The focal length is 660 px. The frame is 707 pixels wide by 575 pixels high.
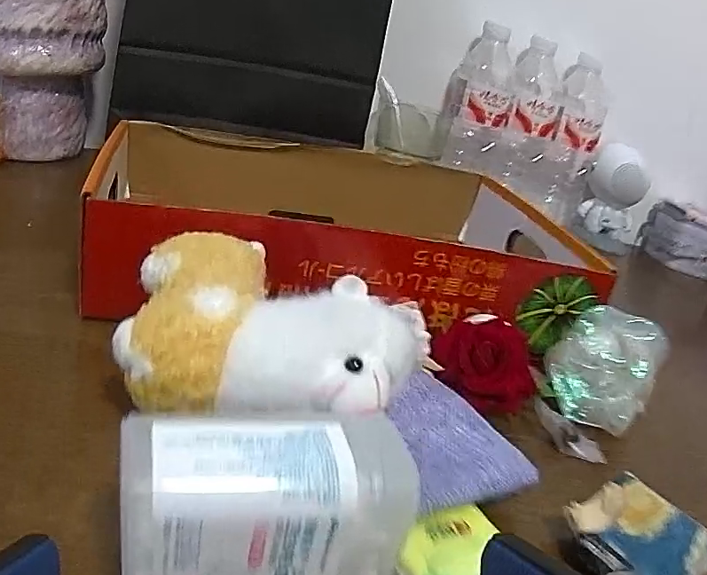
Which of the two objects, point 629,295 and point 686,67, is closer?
point 629,295

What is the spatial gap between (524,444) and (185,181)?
36.0cm

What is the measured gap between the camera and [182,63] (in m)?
0.60

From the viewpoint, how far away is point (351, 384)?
0.24m

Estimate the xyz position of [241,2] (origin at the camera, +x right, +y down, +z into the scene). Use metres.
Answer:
(-0.100, -0.278, 0.593)

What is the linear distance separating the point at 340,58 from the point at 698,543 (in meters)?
0.53

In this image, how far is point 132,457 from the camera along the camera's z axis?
0.534 feet

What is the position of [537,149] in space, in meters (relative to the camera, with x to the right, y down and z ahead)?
(0.219, -0.166, 0.757)

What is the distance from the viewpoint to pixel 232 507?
16.1 centimetres

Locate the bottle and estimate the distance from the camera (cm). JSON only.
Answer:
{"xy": [263, 519], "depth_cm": 16.4}

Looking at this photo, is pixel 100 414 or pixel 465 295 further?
pixel 465 295

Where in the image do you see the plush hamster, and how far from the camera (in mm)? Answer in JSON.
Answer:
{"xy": [267, 346], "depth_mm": 246}

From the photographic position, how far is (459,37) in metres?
0.74

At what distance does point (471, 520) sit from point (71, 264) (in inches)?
12.13

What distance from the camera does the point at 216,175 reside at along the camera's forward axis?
0.55 metres

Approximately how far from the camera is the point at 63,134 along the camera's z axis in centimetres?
62.7

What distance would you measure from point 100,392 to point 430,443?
0.15 meters

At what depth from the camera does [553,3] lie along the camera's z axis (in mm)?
737
